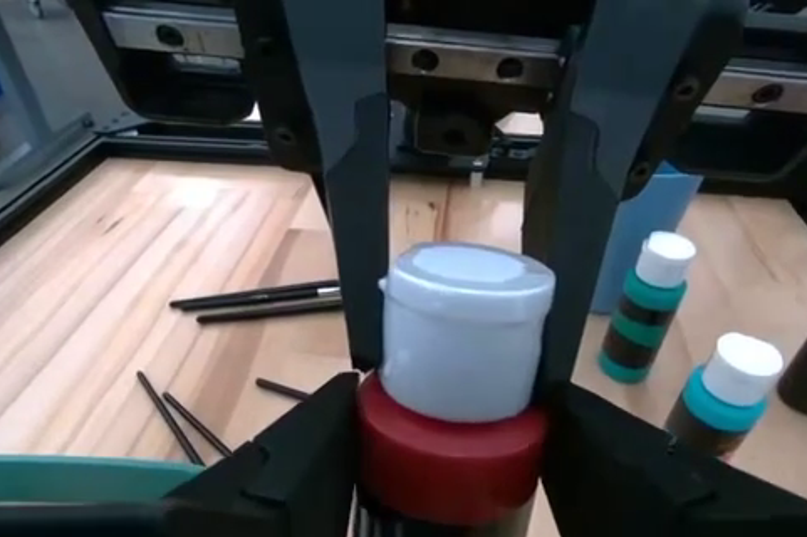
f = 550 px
### If I push the white cap located at (742, 368) from its right side, will it move away from the centre or toward the centre of the photo?
Toward the centre.

### Moving the white cap located at (742, 368) away from the photo's centre by pushing: which side is the pusher on, right or left?
Left.

